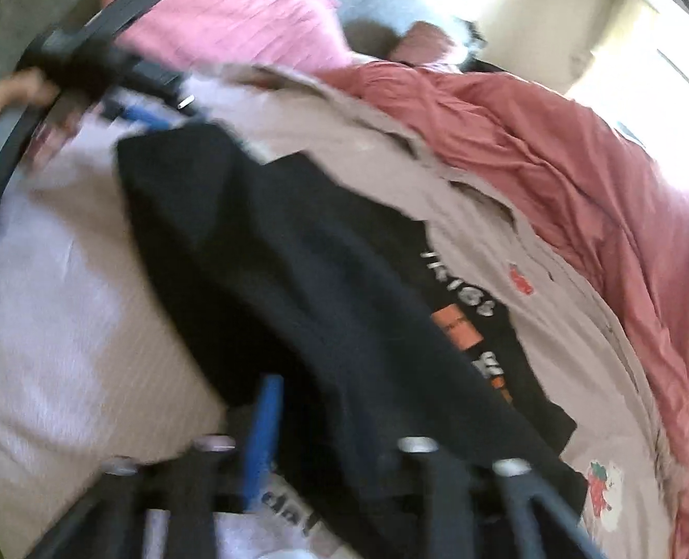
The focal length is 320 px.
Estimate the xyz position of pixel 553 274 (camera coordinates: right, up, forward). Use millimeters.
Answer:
(353, 16, 454)

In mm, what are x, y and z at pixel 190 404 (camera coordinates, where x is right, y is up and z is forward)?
(-75, -61, 135)

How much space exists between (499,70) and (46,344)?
2142 millimetres

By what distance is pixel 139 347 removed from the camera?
0.14 metres

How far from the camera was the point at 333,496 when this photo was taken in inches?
4.82

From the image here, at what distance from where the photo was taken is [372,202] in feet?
1.12

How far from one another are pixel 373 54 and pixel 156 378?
1292mm

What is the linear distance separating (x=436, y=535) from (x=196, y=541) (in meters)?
0.05

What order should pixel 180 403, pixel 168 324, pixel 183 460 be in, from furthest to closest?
pixel 168 324
pixel 180 403
pixel 183 460

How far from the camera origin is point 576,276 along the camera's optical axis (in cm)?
45.0

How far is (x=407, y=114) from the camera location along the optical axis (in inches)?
23.14

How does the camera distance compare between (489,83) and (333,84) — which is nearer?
(489,83)

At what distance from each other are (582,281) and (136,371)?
613 mm

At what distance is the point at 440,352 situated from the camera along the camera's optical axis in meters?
0.18

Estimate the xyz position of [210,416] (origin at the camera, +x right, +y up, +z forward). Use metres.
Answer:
(-0.065, -0.066, 0.135)

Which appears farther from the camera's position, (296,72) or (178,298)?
(296,72)

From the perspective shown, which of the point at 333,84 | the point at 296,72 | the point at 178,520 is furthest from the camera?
the point at 333,84

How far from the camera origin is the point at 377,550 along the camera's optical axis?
11.0cm

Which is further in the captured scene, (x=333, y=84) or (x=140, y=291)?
(x=333, y=84)

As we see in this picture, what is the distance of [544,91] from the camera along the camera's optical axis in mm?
495

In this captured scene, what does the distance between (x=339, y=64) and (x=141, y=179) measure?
72.1cm

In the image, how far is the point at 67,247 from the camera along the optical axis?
156 mm

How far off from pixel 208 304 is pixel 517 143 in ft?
2.03
